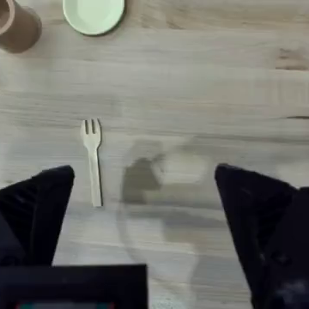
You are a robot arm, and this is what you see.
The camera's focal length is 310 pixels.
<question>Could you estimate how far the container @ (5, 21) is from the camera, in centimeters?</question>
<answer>38.3 cm</answer>
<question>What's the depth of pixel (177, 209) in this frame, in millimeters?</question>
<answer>396 mm</answer>
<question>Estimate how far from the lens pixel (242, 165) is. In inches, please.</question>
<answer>15.5 in</answer>
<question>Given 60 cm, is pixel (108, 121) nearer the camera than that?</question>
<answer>yes</answer>
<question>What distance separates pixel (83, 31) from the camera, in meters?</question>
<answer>0.394 m</answer>
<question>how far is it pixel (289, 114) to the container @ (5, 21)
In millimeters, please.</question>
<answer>371 mm</answer>
